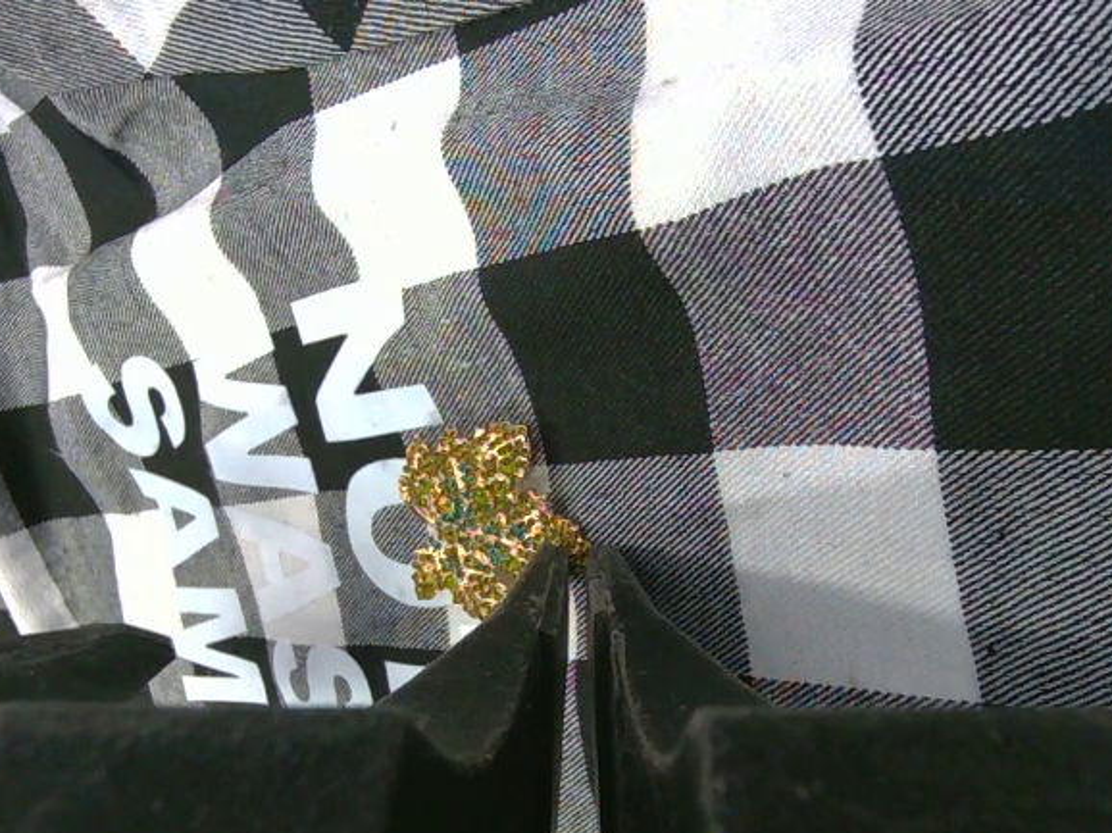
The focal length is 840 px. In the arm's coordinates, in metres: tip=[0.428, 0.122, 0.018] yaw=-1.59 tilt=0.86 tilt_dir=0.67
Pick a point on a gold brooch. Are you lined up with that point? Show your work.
Gold brooch: pixel (493, 520)
Spot straight below the gripper: (576, 561)
Error right in the image ~ -0.017 m
Error up in the image ~ 0.005 m
Image right, in the arm's axes = (cos(yaw), sin(yaw)) = (cos(-1.59), sin(-1.59)) = (-0.019, -1.000)
Image up, in the arm's axes = (-sin(yaw), cos(yaw)) = (1.000, -0.019)
Move = error right * image right + error up * image up = -0.017 * (-0.019, -1.000) + 0.005 * (1.000, -0.019) = (0.005, 0.017) m
Target = tip + move = (0.428, 0.122) + (0.005, 0.017) = (0.433, 0.139) m
Length of the move = sqrt(0.005**2 + 0.017**2) = 0.018 m
Lined up (within 0.02 m)? 0.018 < 0.02, so yes
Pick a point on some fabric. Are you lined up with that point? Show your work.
Fabric: pixel (901, 274)
Spot straight below the gripper: (576, 561)
Error right in the image ~ 0.053 m
Error up in the image ~ 0.051 m
Image right, in the arm's axes = (cos(yaw), sin(yaw)) = (cos(-1.59), sin(-1.59)) = (-0.019, -1.000)
Image up, in the arm's axes = (-sin(yaw), cos(yaw)) = (1.000, -0.019)
Move = error right * image right + error up * image up = 0.053 * (-0.019, -1.000) + 0.051 * (1.000, -0.019) = (0.050, -0.054) m
Target = tip + move = (0.428, 0.122) + (0.050, -0.054) = (0.478, 0.068) m
Length of the move = sqrt(0.050**2 + (-0.054)**2) = 0.074 m
Lined up (within 0.02 m)? 0.074 >= 0.02, so no
